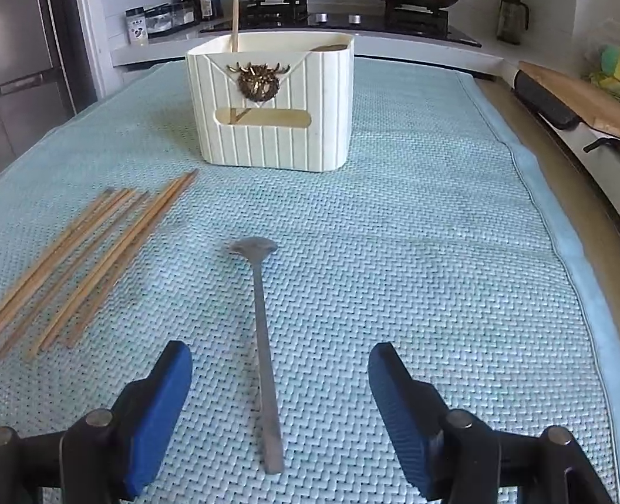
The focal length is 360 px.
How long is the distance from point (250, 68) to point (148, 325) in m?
0.23

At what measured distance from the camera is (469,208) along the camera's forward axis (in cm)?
32.1

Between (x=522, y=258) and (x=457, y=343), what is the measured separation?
0.11 metres

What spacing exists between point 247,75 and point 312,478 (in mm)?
313

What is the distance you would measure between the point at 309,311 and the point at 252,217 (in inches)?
4.45

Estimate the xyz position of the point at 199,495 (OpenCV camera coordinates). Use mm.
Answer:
(-52, 121, 143)

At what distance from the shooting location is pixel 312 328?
22.4 cm

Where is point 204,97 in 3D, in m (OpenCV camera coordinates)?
(-0.102, -0.152, 0.321)

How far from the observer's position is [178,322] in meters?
0.22

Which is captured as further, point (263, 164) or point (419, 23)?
point (419, 23)

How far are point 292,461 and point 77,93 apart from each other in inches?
43.45

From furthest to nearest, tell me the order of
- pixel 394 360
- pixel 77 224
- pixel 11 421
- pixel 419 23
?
pixel 419 23
pixel 77 224
pixel 11 421
pixel 394 360

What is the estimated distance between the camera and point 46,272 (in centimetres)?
25.2

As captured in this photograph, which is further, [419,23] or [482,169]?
[419,23]

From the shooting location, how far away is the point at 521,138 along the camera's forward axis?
0.45 m

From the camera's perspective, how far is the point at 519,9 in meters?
0.85

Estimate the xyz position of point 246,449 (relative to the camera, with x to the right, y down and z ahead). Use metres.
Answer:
(-0.031, 0.102, 0.165)

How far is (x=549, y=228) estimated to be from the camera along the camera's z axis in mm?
299

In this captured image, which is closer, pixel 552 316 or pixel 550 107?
pixel 552 316

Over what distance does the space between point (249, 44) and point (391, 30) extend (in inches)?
22.39

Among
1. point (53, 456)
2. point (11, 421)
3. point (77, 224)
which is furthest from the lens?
point (77, 224)

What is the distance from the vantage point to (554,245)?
0.931 ft

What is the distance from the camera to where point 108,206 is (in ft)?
1.05
